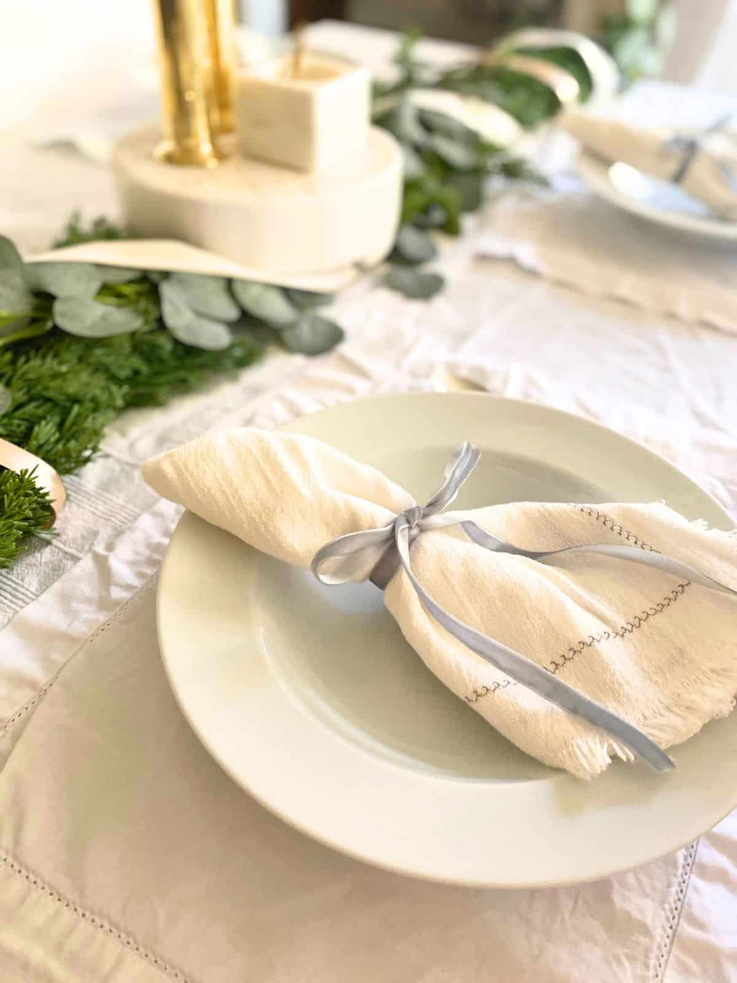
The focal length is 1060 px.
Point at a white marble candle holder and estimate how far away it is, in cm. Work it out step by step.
Pixel: (266, 204)
Endpoints: (119, 195), (398, 214)
Size in the image = √((398 - 119)² + (214 - 195)²) = 280 px
Actual size ≈ 18.2 cm
Depth = focal length × actual size / size in the image = 1060 × 18.2 / 280 = 68.9 cm
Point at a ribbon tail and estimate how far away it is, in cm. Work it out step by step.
Pixel: (533, 671)
Endpoints: (395, 540), (664, 770)
Size in the image = √((664 - 395)² + (770 - 540)²) = 354 px
Actual size ≈ 14.6 cm
Depth = focal length × actual size / size in the image = 1060 × 14.6 / 354 = 43.7 cm
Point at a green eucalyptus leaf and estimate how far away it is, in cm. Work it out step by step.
Pixel: (93, 317)
Endpoints: (53, 312), (142, 324)
Size in the image = √((142 - 53)² + (324 - 312)²) = 90 px
Actual size ≈ 5.2 cm
Depth = focal length × actual size / size in the image = 1060 × 5.2 / 90 = 61.2 cm
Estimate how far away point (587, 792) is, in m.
0.418
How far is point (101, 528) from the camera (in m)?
0.558
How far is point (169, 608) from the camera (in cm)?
45.6
